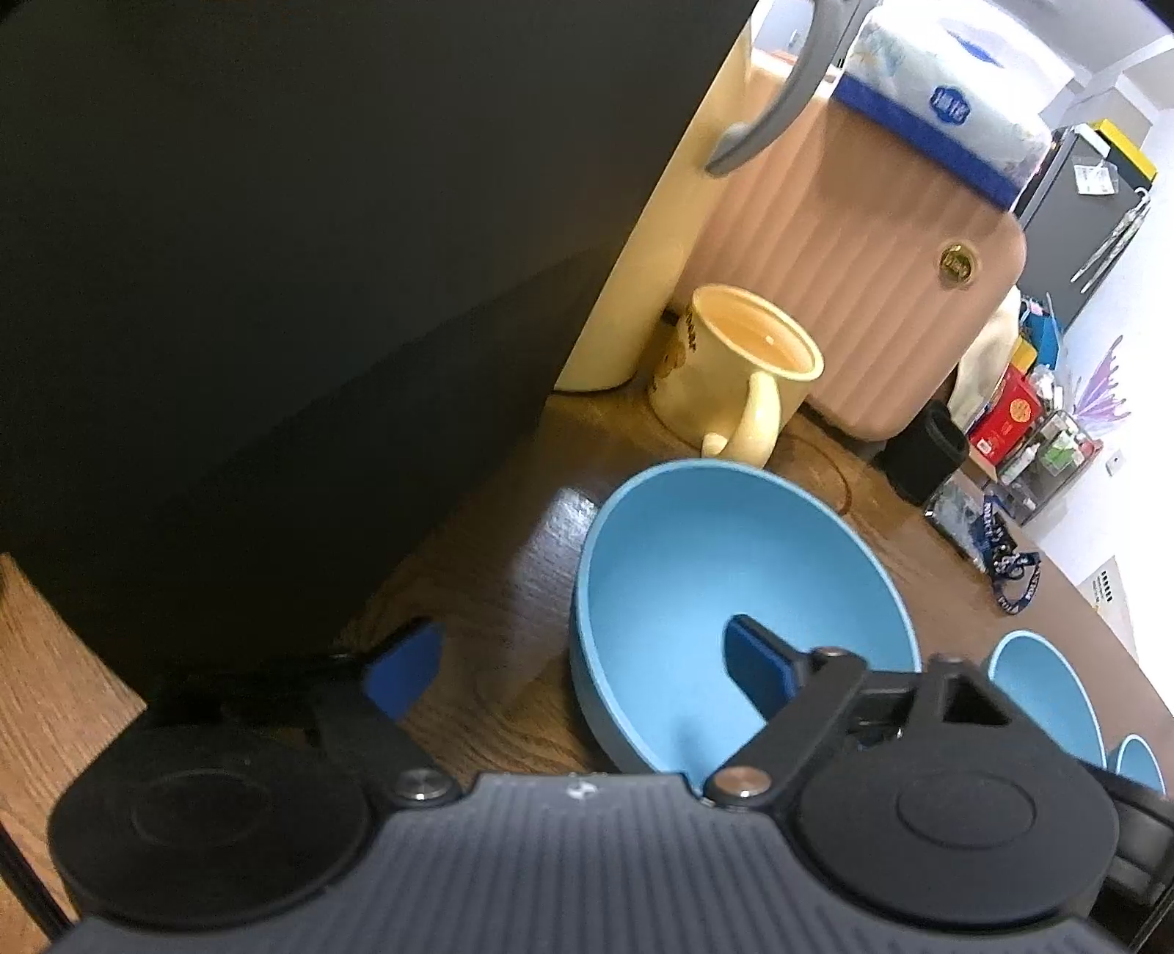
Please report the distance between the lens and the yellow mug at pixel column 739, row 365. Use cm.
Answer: 29.5
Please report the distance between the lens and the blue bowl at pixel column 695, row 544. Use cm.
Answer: 23.3
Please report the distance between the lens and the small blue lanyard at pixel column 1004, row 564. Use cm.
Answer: 37.9
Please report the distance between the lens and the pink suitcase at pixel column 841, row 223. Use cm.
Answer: 32.1
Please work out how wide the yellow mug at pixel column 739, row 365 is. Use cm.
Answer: 8.9
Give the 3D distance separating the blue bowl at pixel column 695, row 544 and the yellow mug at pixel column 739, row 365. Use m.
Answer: 0.119
